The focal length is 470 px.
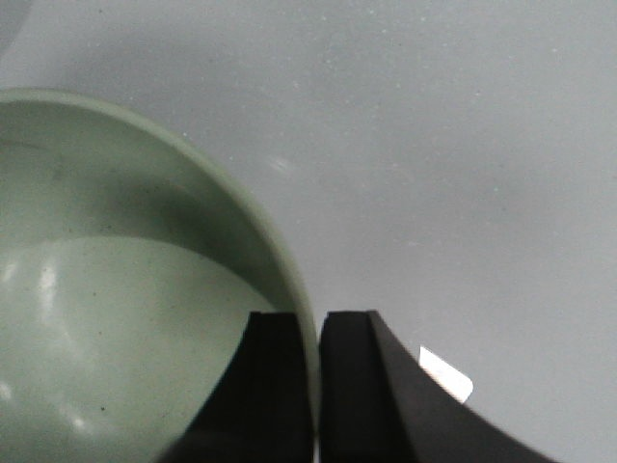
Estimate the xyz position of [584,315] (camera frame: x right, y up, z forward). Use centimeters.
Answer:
(9.9, -3.4, 17.0)

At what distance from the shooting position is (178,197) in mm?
149

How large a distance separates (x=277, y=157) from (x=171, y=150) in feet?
0.136

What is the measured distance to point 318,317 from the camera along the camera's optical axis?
18.1 cm

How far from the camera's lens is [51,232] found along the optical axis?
0.495 ft

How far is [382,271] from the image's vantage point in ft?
0.581

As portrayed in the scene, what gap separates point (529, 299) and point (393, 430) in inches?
4.57

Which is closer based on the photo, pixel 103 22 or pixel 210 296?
pixel 210 296

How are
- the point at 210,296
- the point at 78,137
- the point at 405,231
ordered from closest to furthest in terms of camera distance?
the point at 78,137
the point at 210,296
the point at 405,231

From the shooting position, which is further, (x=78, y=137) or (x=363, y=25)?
(x=363, y=25)

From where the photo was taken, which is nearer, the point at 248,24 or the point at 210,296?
the point at 210,296

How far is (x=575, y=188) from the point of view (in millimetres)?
168

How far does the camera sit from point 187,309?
155mm

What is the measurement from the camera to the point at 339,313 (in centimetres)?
11.2

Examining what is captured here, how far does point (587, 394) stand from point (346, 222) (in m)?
0.105

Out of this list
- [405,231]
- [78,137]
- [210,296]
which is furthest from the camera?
[405,231]

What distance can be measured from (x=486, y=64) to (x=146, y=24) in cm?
12.7

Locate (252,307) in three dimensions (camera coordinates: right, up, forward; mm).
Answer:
(-17, -28, 155)

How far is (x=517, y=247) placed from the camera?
0.561 feet

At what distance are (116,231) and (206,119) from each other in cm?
5.5

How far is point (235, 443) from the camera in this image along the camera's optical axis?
0.234 ft

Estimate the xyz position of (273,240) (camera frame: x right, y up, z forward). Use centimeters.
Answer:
(-1.2, -0.8, 18.0)

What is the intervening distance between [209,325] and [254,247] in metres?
0.029
